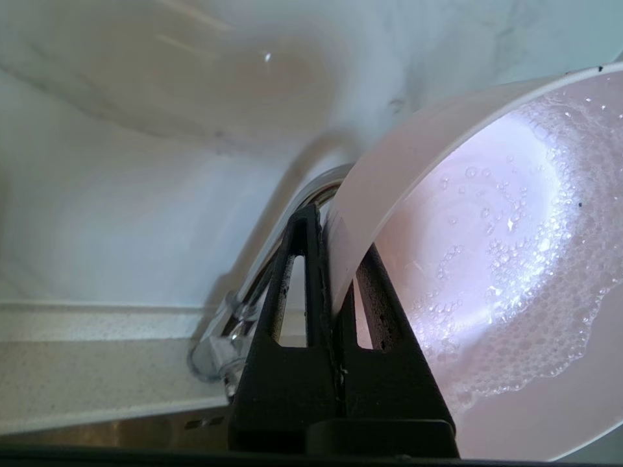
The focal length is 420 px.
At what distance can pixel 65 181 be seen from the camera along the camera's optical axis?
35.0 cm

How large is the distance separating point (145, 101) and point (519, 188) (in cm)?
29.4

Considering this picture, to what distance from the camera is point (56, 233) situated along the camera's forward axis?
0.374m

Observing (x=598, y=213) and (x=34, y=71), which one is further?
(x=34, y=71)

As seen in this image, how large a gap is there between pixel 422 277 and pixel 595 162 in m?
0.079

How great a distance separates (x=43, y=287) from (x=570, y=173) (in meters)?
0.439

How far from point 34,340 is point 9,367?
0.121 feet

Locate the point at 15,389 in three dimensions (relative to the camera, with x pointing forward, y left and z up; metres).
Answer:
(0.367, 0.278, -0.147)

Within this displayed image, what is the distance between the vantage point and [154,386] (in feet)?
1.452

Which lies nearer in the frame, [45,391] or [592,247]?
[592,247]

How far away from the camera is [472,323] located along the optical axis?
0.203 meters

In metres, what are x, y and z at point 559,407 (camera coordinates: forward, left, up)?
(0.183, -0.105, -0.073)

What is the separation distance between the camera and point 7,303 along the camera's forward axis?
0.382 metres

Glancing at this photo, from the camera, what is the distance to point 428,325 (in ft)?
0.655

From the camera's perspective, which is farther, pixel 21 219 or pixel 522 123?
pixel 21 219

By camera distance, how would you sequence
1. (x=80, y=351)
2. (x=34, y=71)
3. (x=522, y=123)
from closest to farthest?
(x=522, y=123) < (x=34, y=71) < (x=80, y=351)

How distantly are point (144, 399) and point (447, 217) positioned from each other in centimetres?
38.3

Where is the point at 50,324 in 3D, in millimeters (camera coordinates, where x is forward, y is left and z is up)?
(413, 272, -95)

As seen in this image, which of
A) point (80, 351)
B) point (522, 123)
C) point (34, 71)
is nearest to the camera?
point (522, 123)

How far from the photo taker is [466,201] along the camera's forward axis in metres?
0.178

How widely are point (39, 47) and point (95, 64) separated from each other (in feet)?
0.124

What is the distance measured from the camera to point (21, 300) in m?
0.390

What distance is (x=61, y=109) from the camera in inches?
12.46
